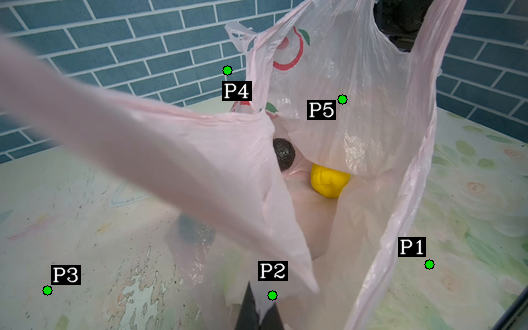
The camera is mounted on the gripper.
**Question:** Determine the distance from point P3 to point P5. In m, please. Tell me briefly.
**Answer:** About 0.469 metres, straight-line.

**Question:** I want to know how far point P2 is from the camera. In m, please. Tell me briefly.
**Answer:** About 0.082 metres.

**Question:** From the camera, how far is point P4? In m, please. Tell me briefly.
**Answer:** Roughly 0.618 metres from the viewpoint.

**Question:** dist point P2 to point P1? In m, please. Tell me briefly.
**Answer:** Around 0.297 metres, point to point.

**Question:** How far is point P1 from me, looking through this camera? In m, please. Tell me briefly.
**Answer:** It's about 0.256 metres away.

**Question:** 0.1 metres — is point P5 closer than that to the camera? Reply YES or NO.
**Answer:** NO

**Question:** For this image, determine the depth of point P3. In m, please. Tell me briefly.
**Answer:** 0.259 metres, roughly.

